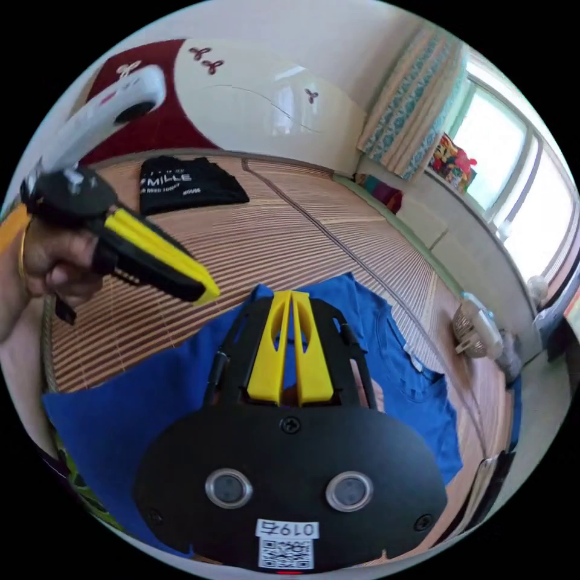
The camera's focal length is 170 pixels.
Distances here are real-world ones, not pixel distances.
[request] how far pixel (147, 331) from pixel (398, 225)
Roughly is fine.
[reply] ~182 cm
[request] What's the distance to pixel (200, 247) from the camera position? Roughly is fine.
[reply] ~39 cm
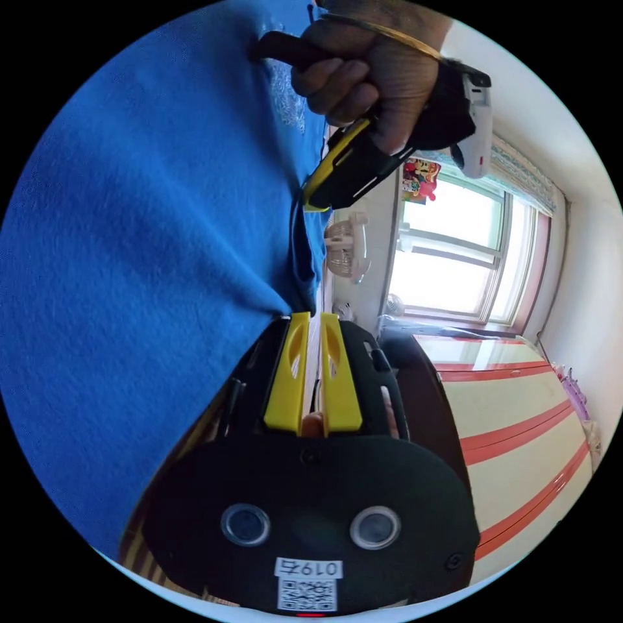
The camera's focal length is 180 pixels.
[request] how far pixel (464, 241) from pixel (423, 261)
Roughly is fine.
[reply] ~70 cm
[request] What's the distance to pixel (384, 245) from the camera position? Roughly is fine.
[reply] ~189 cm
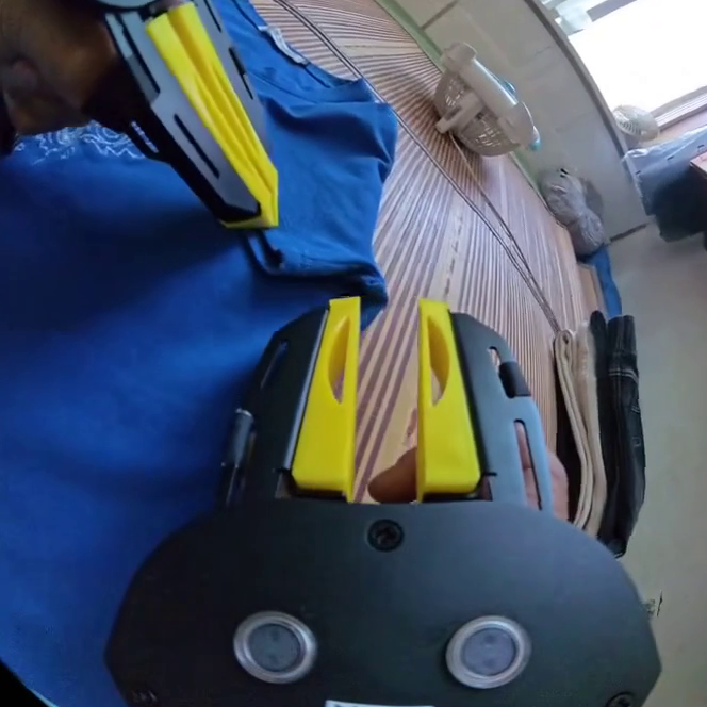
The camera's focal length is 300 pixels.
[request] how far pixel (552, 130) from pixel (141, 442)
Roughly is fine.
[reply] ~218 cm
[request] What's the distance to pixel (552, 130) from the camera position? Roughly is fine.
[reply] ~120 cm
